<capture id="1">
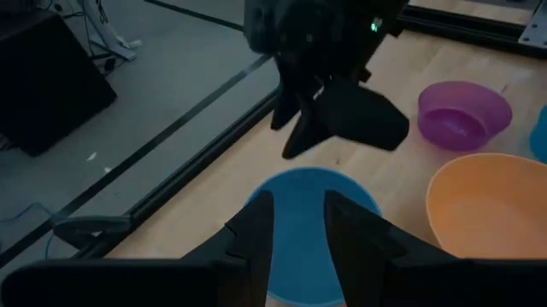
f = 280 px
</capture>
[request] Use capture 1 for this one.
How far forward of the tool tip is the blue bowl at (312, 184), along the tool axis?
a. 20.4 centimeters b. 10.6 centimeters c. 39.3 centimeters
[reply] a
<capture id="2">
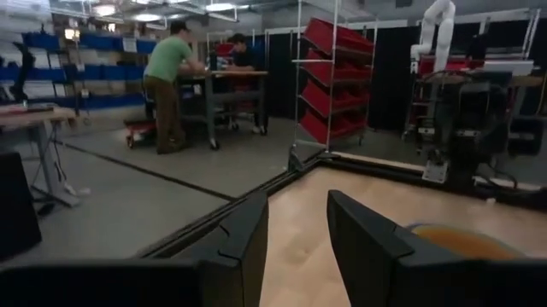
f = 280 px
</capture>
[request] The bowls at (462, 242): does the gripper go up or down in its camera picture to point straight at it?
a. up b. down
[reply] b
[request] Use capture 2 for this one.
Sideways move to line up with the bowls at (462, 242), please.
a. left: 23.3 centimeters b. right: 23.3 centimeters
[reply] b
